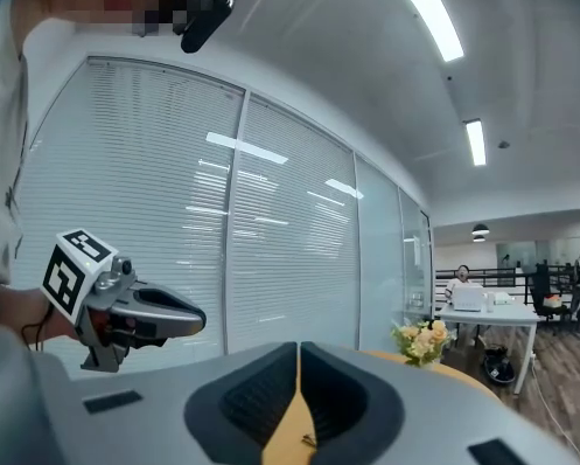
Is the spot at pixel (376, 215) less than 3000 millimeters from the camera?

yes

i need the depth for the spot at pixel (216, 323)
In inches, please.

about 29.0 inches

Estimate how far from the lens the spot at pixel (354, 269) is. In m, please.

about 1.373 meters

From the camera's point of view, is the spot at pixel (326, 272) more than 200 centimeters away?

no

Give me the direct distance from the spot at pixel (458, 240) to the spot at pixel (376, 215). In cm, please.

about 473.5 centimeters

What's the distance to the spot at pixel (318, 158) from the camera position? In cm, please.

about 132.2 centimeters

